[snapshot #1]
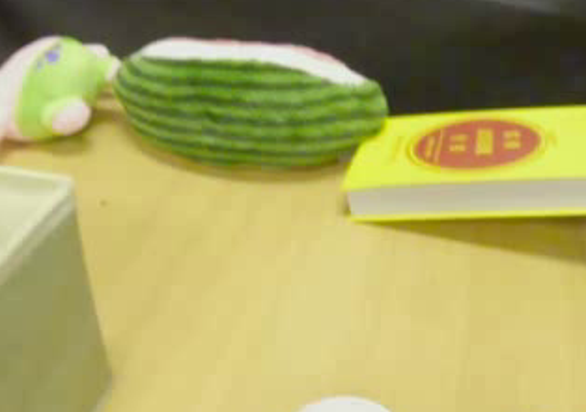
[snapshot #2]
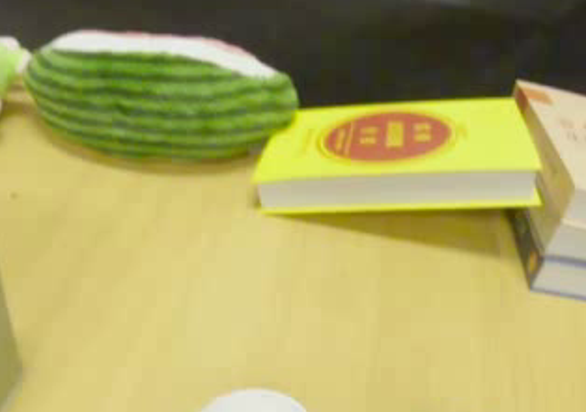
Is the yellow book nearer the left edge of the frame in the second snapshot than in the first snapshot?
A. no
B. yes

B. yes

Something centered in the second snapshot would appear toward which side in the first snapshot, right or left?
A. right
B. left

A. right

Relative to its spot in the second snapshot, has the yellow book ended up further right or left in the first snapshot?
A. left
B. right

B. right

